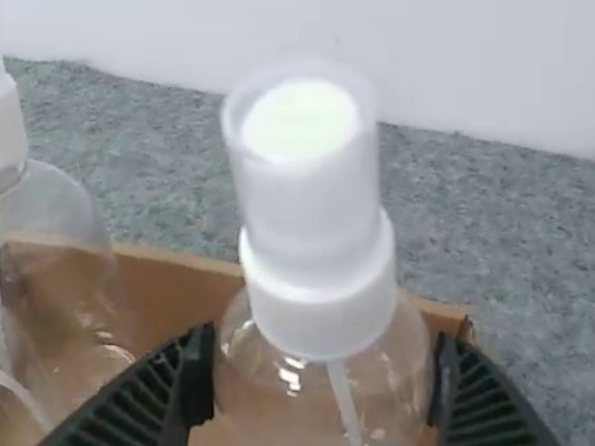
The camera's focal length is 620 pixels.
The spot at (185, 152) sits 33.1 centimeters from the camera.
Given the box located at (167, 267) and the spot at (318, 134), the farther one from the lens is the box located at (167, 267).
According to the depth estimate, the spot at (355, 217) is 8.3 centimeters from the camera.
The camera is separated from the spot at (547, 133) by 32.6 centimeters.
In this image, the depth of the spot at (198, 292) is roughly 20.6 centimeters.
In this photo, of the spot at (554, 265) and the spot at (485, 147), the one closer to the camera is the spot at (554, 265).
